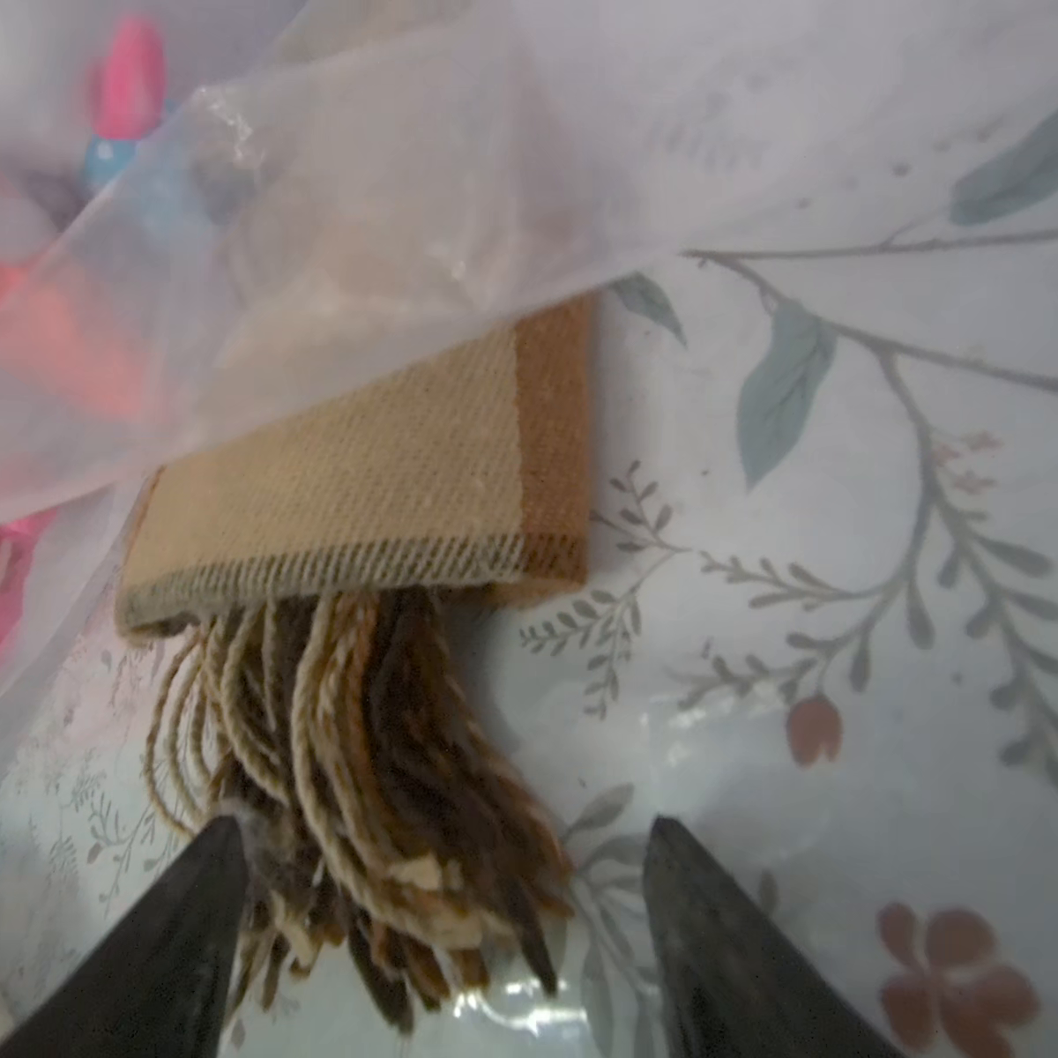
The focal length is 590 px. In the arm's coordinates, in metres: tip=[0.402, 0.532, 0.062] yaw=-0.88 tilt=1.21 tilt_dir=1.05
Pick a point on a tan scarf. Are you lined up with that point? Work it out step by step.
Tan scarf: pixel (365, 478)
Going straight down, the gripper lands at: (544, 874)
Offset right in the picture ≈ -0.008 m
Offset up in the picture ≈ 0.067 m
Picture right, in the arm's axes = (cos(yaw), sin(yaw)) = (cos(-0.88), sin(-0.88)) = (0.637, -0.771)
Picture up, in the arm's axes = (-sin(yaw), cos(yaw)) = (0.771, 0.637)
Move = offset right * picture right + offset up * picture up = -0.008 * (0.637, -0.771) + 0.067 * (0.771, 0.637) = (0.047, 0.049) m
Goal = tip + move = (0.402, 0.532) + (0.047, 0.049) = (0.449, 0.581) m
Length of the move = sqrt(0.047^2 + 0.049^2) = 0.068 m
Lined up (within 0.02 m)? 0.068 >= 0.02, so no
